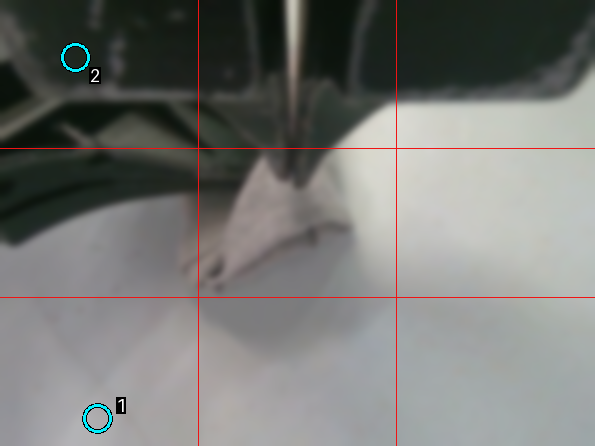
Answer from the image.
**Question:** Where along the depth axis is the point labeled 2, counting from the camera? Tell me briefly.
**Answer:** Depth: 1.2 in.

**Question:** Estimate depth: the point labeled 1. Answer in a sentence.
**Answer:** The point labeled 1 sits about 7.7 in away.

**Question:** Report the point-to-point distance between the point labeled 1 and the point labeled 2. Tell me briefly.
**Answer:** Around 8.4 in.

